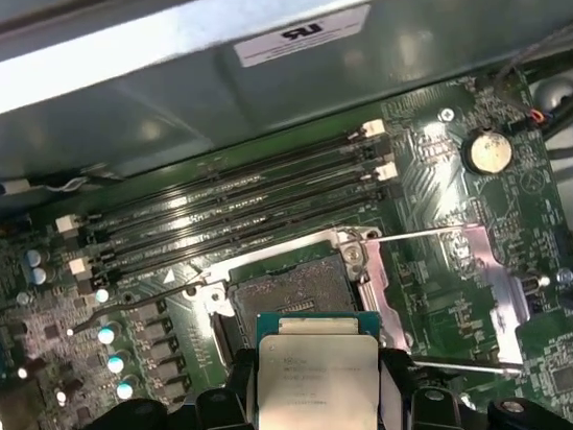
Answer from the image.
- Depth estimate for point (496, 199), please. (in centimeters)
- Point (496, 199) appears at a camera distance of 20.6 centimeters.
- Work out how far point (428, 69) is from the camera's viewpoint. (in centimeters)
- The estimated depth of point (428, 69) from the camera is 17.3 centimeters.
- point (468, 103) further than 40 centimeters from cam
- no
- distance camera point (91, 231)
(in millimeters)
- From where the picture was taken, point (91, 231) is about 199 millimeters away.
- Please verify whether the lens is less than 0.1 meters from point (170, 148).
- no
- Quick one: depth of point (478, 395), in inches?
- The distance between the lens and point (478, 395) is 8.3 inches.
